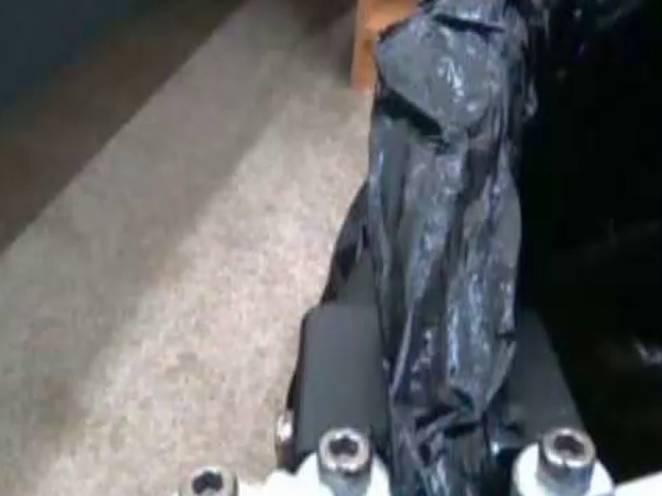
Between pixel (0,369) and pixel (293,91), the one that lies farther from the camera is pixel (293,91).
The direct distance between pixel (567,131) and pixel (293,91) works out to 77.5 centimeters.
In this photo, of pixel (593,159) and pixel (11,408), the more distant one is pixel (11,408).
In the real scene, pixel (151,266) and pixel (0,369) are separated by 15.6 centimeters, point to point.
Measured from the camera, pixel (510,148) is 11.9 centimeters away.
Of pixel (151,266) and pixel (567,131), the lower depth value goes to pixel (567,131).
The distance from pixel (593,159) to pixel (11,408) is 51.7 centimeters.
